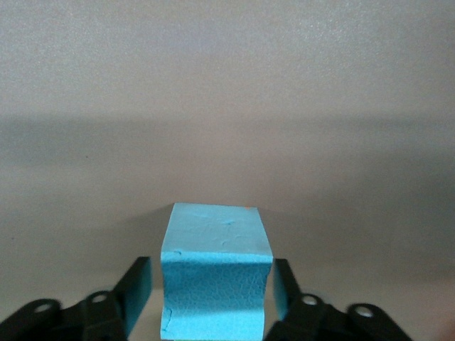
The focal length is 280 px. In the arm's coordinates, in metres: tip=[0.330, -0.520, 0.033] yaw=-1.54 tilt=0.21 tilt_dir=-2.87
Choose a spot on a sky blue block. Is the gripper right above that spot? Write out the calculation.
Sky blue block: pixel (217, 258)
Spot straight below the gripper: (212, 277)
Error right in the image: about 0.003 m
Error up in the image: about 0.026 m
Image right, in the arm's axes = (cos(yaw), sin(yaw)) = (cos(-1.54), sin(-1.54)) = (0.031, -1.000)
Image up, in the arm's axes = (-sin(yaw), cos(yaw)) = (1.000, 0.031)
Move = error right * image right + error up * image up = 0.003 * (0.031, -1.000) + 0.026 * (1.000, 0.031) = (0.026, -0.002) m
Goal = tip + move = (0.330, -0.520) + (0.026, -0.002) = (0.356, -0.522) m
Distance to move = sqrt(0.026^2 + (-0.002)^2) = 0.026 m
Lined up (within 0.02 m)? 0.026 >= 0.02, so no
